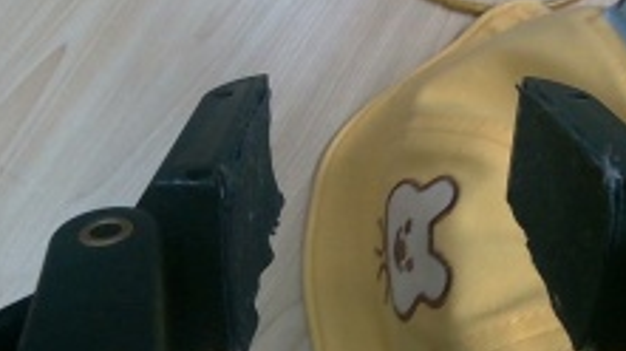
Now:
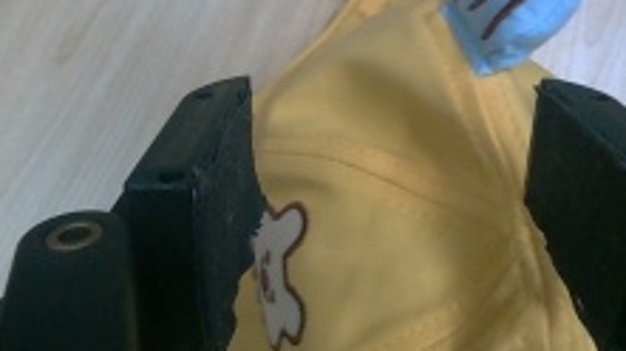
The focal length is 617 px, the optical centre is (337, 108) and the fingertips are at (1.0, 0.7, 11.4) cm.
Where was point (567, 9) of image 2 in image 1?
out of view
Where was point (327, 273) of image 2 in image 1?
[477, 239]
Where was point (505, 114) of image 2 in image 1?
out of view
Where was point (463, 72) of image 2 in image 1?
out of view
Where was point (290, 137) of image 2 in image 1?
[440, 117]
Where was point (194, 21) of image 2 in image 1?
[328, 18]
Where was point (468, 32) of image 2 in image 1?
out of view
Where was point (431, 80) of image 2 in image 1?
[599, 71]
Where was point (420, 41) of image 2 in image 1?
[584, 37]
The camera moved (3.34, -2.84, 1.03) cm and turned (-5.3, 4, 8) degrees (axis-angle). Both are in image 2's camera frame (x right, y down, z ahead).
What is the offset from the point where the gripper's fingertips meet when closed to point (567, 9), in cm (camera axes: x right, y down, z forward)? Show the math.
Match in image 1: out of view, so can't triangulate
Depth by eye ≈ 15.1 cm
Right of the camera = (x - centre x) · depth / focal length = (567 - 337) · 15.1 / 617 = 5.6 cm
Down from the camera = (y - centre y) · depth / focal length = (9 - 108) · 15.1 / 617 = -2.4 cm
Offset = (right, down, depth) - fingertips = (5.6, -2.4, 15.1) - (1.0, 0.7, 11.4) = (4.6, -3.1, 3.7) cm
Between the fingers? no
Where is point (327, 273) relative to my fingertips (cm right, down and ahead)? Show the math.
Match in image 1: (477, 239)
Lens distortion: small
Corrected for the turn = (477, 239) rotated by (5.3, -4, -8) degrees = (443, 162)
Shift in x = 443 - 327 = 116 px
Pixels from centre = 443 - 337 = 106 px
Depth = (focal length · move right - pixels from centre · move ahead) / shift = (617 · 3.34 - 106 · 1.03) / 116 = (2060.78 - 109.18) / 116 = 1951.6 / 116 = 16.8 cm
Right of the camera = (x - centre x) · depth / focal length = (327 - 337) · 16.8 / 617 = -0.3 cm
Down from the camera = (y - centre y) · depth / focal length = (273 - 108) · 16.8 / 617 = 4.5 cm
Offset = (right, down, depth) - fingertips = (-0.3, 4.5, 16.8) - (1.0, 0.7, 11.4) = (-1.3, 3.8, 5.4) cm
Between the fingers? no
